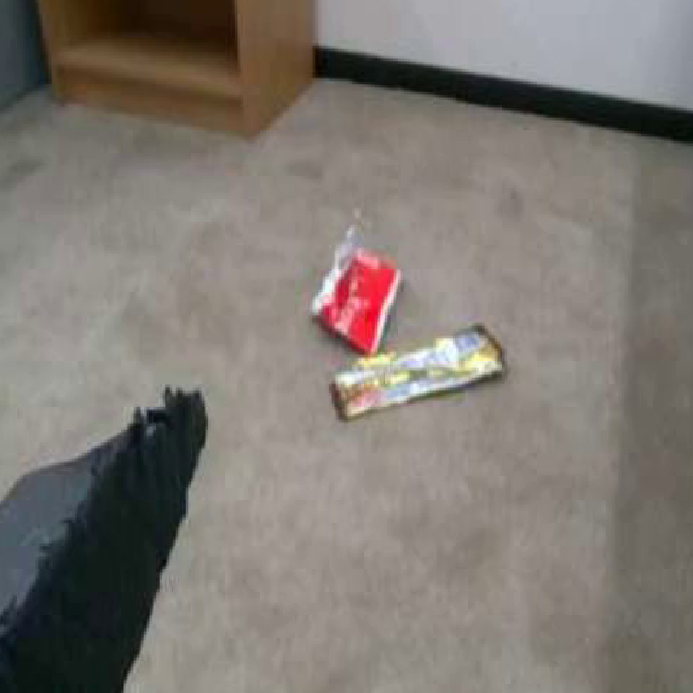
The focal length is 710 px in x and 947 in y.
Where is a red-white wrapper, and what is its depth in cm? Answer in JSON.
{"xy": [358, 303], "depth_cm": 89.6}
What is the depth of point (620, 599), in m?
0.651
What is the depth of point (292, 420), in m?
0.775
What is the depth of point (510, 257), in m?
1.059
